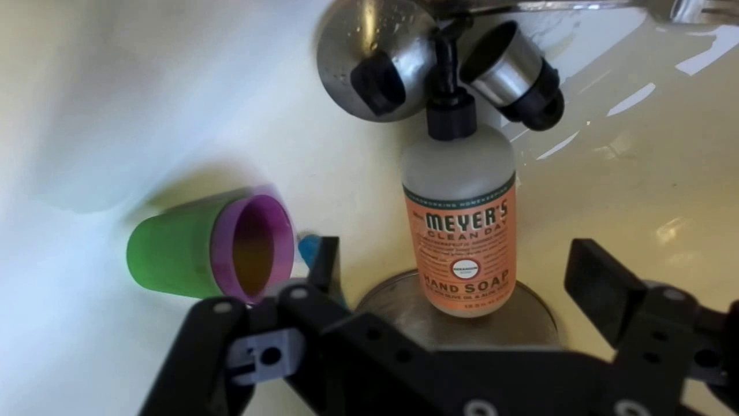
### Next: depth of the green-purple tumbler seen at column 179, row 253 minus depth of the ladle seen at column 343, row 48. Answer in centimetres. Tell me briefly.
6.2 cm farther.

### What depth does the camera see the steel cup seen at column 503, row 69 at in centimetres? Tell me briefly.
Roughly 20.2 cm.

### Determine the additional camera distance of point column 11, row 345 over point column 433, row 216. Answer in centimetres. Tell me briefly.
Point column 11, row 345 is 5.9 cm farther back.

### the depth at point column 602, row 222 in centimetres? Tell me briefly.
Looks like 29.9 cm.

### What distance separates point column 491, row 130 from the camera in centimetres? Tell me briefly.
22.8 cm from the camera.

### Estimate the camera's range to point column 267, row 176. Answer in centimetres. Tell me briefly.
Point column 267, row 176 sits about 30.2 cm away.

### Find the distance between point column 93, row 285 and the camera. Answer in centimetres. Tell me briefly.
Somewhere near 33.2 cm.

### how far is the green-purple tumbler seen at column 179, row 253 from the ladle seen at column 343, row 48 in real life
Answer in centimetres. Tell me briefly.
About 16.9 cm.

